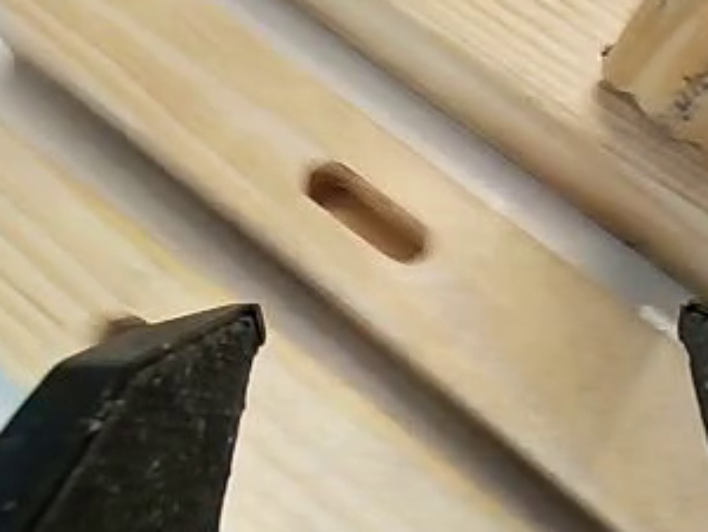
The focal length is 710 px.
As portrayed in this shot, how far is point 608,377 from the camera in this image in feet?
0.44

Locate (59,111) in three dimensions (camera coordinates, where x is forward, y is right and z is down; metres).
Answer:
(0.193, -0.073, -0.039)

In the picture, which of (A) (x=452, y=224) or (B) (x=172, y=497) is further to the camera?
(A) (x=452, y=224)

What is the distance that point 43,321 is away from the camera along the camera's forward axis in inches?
6.13

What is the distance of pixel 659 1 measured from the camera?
0.13 metres

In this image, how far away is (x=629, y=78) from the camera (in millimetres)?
146

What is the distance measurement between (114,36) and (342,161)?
6.6 cm

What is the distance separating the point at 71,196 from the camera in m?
0.17

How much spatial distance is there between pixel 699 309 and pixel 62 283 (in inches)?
5.00

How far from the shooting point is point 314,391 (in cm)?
14.7

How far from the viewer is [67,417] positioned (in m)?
0.07

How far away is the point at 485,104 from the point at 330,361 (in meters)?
0.07

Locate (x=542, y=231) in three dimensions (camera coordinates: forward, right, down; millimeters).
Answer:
(170, 46, -8)

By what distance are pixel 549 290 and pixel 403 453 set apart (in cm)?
4.5

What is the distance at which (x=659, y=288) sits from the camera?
0.16m

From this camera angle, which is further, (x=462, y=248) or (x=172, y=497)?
(x=462, y=248)

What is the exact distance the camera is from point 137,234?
16.5 cm

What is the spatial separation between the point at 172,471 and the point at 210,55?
0.414ft

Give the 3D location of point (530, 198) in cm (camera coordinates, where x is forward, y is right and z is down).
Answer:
(17.4, 4.4, -1.7)

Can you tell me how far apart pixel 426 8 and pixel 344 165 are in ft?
0.14

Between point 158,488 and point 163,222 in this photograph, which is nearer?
point 158,488
